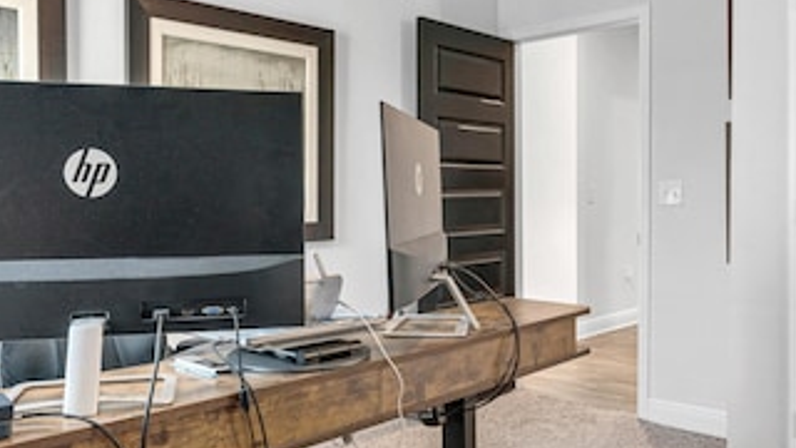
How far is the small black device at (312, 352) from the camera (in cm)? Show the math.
Edges: (274, 358), (367, 347)
Actual size ≈ 17.5 cm
Size in pixels = √((367 - 274)² + (358 - 347)²) = 94 px
Focal length ≈ 750 px
Depth = focal length × actual size / size in pixels = 750 × 17.5 / 94 = 139.6 cm
